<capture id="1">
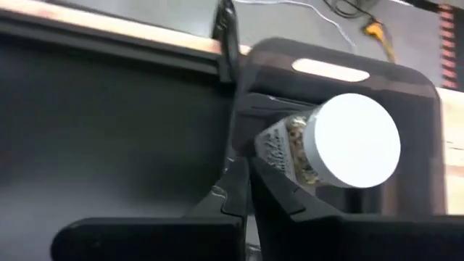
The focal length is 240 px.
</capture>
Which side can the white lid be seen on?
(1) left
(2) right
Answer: (2)
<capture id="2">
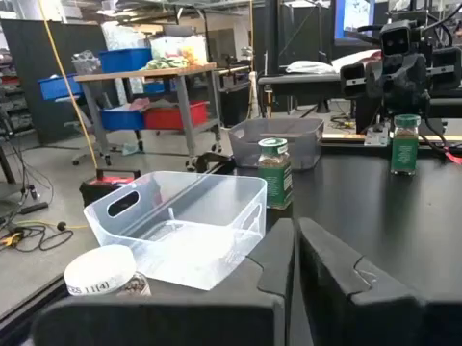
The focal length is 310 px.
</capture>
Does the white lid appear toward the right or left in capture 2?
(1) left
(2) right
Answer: (1)
